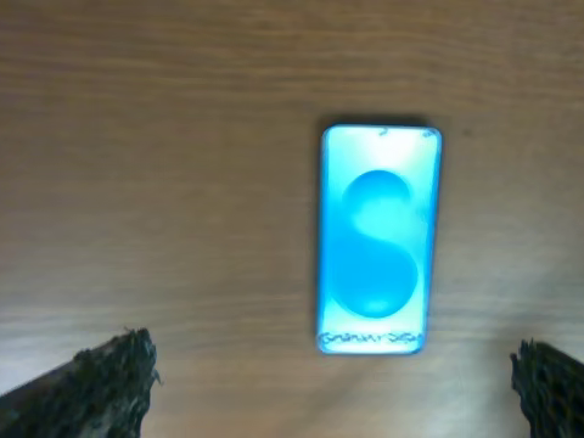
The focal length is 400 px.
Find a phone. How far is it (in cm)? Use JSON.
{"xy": [381, 159], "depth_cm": 24.8}
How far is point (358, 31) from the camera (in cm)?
24.0
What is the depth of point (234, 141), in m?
0.25
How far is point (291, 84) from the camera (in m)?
0.24
